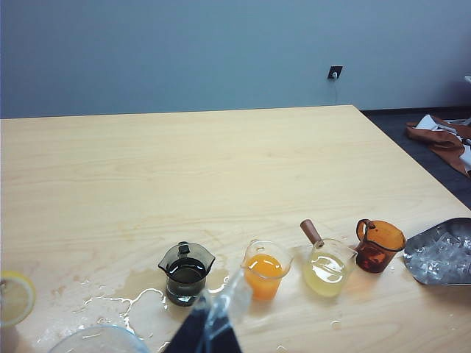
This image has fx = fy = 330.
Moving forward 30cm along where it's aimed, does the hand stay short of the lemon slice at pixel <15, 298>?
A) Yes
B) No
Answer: B) No
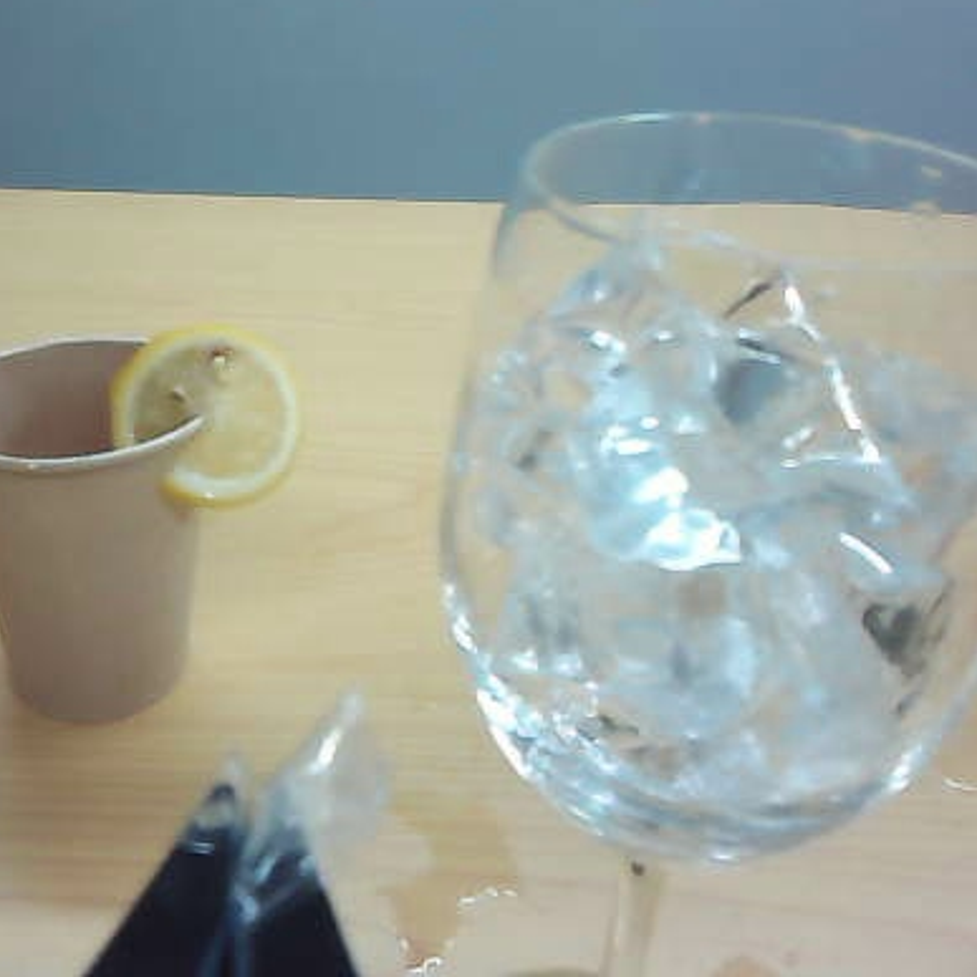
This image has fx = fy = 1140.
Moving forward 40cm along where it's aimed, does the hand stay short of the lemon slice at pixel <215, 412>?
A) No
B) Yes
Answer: A) No
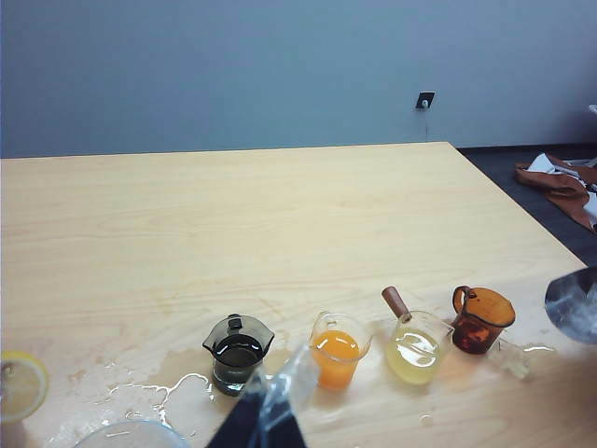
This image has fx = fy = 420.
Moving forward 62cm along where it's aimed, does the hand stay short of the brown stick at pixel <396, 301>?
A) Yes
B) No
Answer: B) No
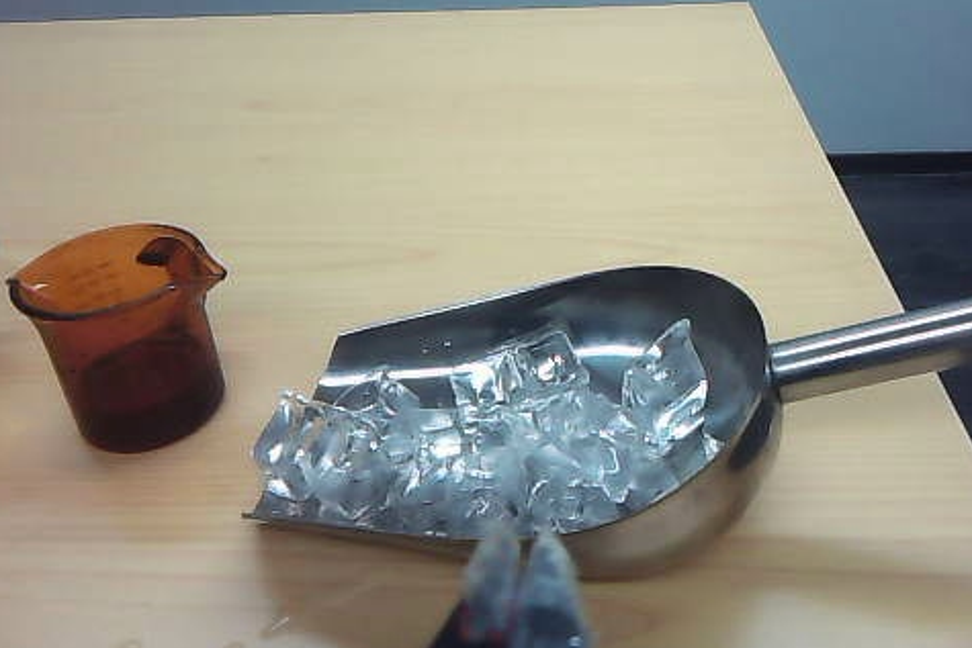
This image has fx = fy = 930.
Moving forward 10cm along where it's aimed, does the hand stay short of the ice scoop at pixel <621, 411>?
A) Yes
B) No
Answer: A) Yes
